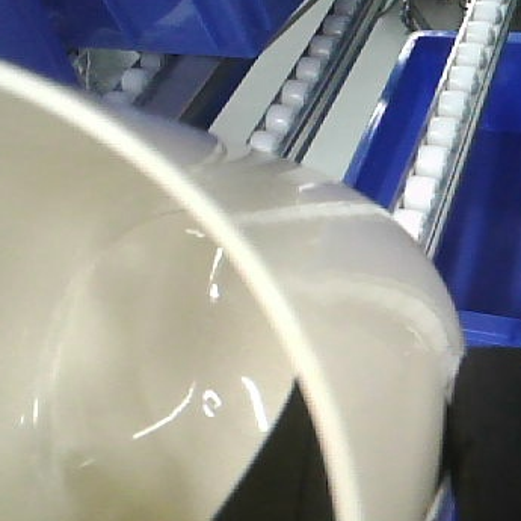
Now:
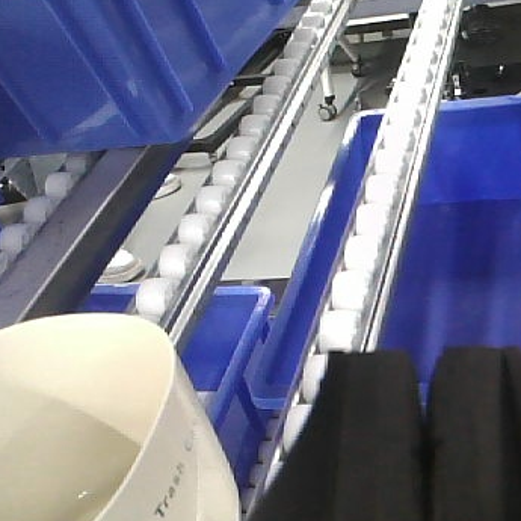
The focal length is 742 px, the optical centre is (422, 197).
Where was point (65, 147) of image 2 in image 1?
[145, 44]
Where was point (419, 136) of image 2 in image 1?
[483, 80]
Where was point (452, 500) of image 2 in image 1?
on the gripper
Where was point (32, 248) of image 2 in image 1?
hidden
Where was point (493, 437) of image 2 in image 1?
on the gripper
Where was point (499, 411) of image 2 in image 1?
on the gripper
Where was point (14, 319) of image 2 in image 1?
hidden
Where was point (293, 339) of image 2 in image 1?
hidden
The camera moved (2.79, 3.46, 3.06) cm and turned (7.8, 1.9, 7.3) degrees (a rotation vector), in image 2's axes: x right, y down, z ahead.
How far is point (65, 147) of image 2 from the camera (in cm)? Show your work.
Same point in image 1: (145, 44)
Lens distortion: small
With the camera's turn undone = (145, 44) rotated by (-7.8, -1.9, -7.3) degrees = (110, 183)
Disparity in x = 110 - 65 = 45 px
Pixels from centre = 110 - 422 = -312 px
Depth = (focal length · move right - pixels from centre · move ahead) / disparity = (742 · 2.79 - (-312) · 3.06) / 45 = (2070.18 - (-954.72)) / 45 = 3024.9 / 45 = 67.2 cm
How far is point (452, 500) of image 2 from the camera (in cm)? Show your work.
Same point in image 1: it moves with the camera, so can't triangulate
Estimated depth ≈ 8.2 cm
